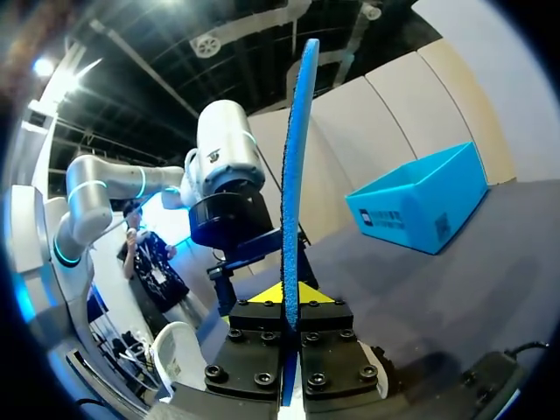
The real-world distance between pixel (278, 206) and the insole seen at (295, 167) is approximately 152.9 centimeters.
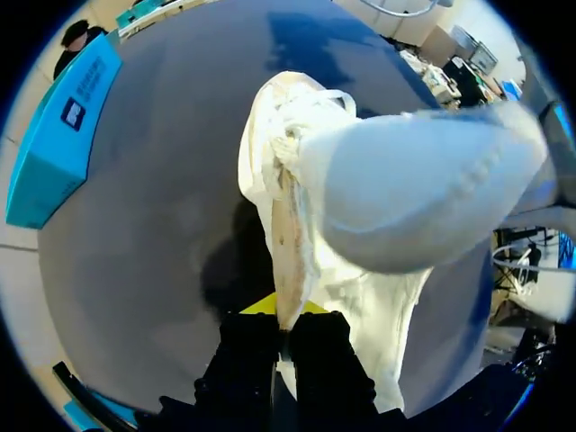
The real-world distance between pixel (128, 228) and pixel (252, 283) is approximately 16.2 centimeters.
